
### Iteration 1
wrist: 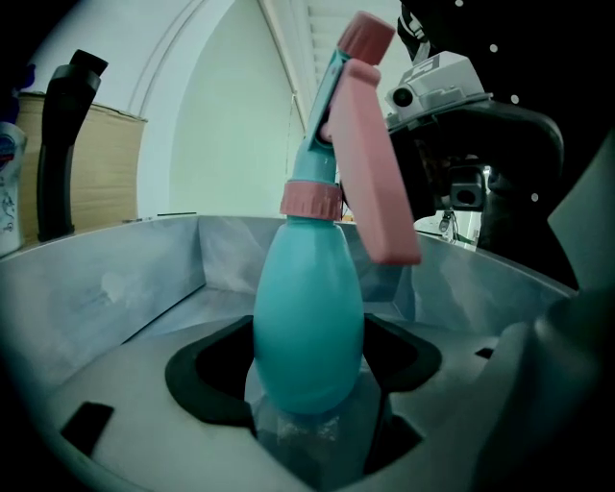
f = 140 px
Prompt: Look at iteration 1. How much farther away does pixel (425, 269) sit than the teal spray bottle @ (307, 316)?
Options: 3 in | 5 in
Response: 3 in


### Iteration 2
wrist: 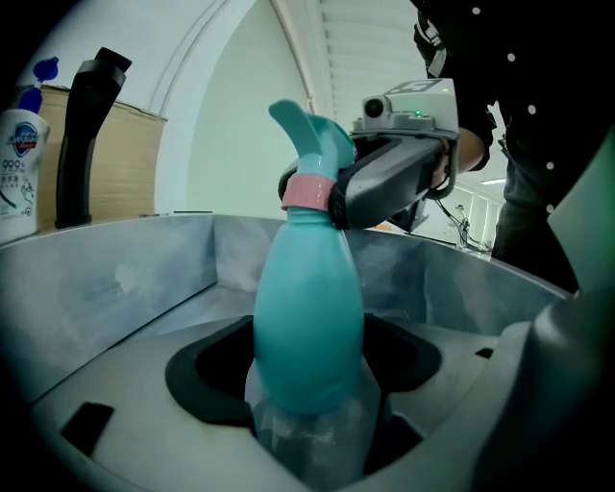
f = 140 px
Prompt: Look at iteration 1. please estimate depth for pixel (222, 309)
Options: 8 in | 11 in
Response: 8 in

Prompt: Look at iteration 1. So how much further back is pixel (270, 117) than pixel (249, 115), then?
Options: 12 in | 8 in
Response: 12 in

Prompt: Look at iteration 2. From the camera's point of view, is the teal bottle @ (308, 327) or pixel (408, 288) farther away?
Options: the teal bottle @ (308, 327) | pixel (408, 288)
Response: pixel (408, 288)

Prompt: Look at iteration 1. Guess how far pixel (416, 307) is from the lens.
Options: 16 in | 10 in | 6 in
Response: 6 in

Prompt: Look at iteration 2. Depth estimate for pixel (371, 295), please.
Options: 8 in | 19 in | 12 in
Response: 8 in

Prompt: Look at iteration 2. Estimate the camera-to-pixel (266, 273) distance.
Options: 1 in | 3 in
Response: 3 in

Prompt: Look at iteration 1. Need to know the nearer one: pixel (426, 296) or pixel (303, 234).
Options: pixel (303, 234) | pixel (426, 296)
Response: pixel (303, 234)

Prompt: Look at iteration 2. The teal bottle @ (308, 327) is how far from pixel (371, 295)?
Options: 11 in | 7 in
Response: 7 in

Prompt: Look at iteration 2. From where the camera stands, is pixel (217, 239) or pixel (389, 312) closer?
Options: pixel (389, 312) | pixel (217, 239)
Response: pixel (389, 312)

